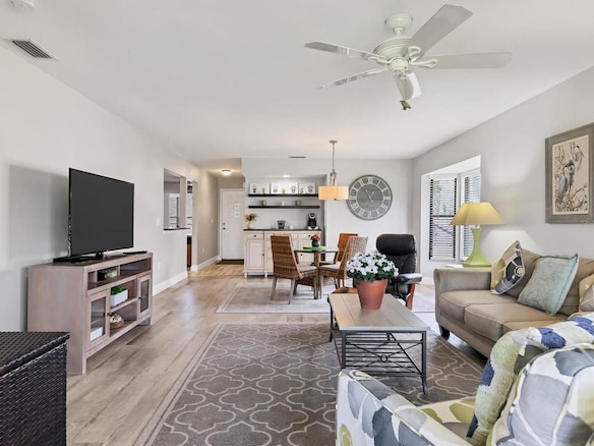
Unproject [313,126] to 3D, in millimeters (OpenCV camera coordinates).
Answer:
(219, -1263, 4818)

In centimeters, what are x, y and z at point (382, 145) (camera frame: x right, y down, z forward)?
(139, -126, 594)

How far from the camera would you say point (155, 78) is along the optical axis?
10.3 ft

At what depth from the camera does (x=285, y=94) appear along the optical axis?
3581mm

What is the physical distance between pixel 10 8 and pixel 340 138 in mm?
4098

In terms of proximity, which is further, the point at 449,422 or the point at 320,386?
the point at 320,386

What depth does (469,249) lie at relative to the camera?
20.3ft

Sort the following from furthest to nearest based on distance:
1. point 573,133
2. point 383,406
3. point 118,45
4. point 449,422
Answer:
1. point 573,133
2. point 118,45
3. point 449,422
4. point 383,406

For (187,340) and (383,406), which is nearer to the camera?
(383,406)

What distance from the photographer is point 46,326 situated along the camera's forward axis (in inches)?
107

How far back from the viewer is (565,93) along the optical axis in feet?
10.7

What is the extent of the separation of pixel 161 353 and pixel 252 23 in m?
2.62

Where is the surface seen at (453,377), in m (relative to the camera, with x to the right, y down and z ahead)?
(1.12, 1.11, 2.64)

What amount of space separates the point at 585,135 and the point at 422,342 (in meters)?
2.22

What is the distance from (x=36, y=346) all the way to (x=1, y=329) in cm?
202

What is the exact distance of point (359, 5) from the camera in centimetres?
209

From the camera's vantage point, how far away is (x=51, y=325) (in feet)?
8.91

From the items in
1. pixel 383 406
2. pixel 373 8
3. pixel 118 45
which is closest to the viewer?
pixel 383 406

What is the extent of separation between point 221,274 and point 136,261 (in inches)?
159

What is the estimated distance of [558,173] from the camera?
3.33 metres

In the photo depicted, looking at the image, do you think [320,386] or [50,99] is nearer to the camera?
[320,386]

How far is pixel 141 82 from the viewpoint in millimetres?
3234

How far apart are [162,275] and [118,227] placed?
238cm
